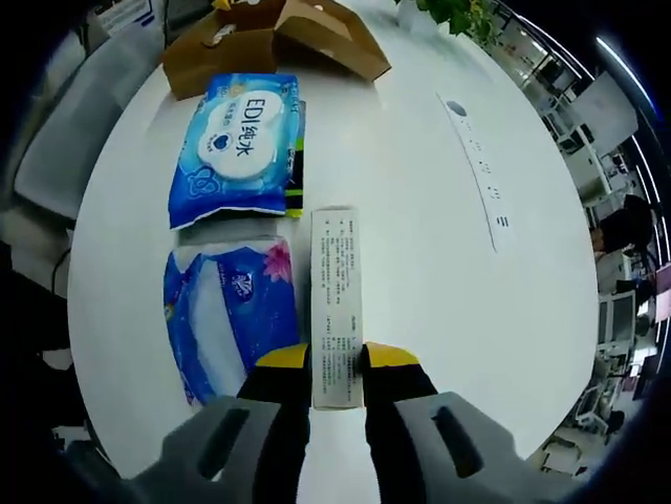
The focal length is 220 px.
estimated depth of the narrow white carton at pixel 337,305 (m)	0.117
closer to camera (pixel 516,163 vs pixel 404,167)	pixel 404,167
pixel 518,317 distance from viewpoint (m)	0.202
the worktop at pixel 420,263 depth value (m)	0.197
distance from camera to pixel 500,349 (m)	0.188
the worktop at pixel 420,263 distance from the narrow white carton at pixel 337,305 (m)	0.113
